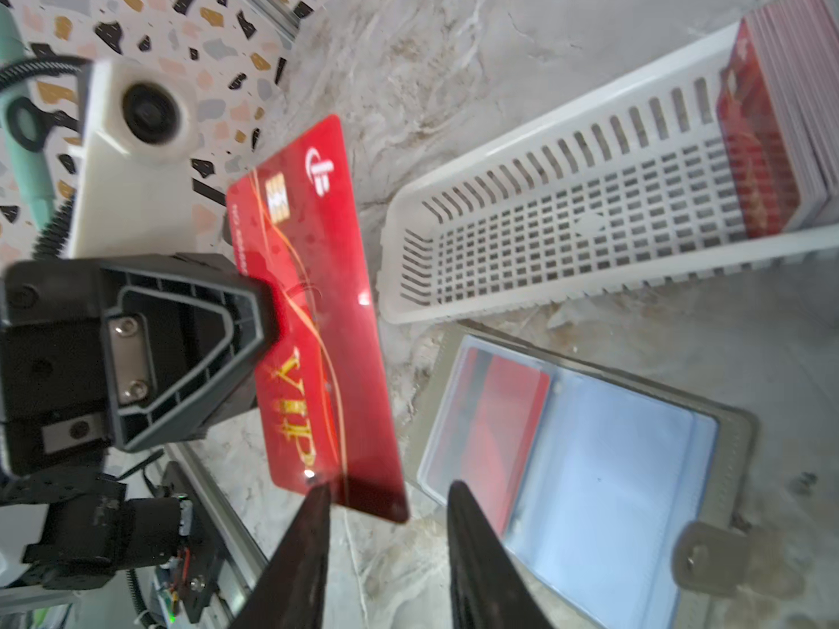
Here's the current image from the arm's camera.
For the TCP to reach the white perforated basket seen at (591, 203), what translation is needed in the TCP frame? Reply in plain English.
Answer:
In the tool frame, the white perforated basket seen at (591, 203) is offset from the fingertips by 4.8 inches to the right, 1.0 inches up and 6.6 inches forward.
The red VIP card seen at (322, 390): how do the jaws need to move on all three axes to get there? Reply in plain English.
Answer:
Reaching the red VIP card seen at (322, 390) means the fingers travel 0.7 inches to the left, 0.9 inches up and 0.5 inches forward.
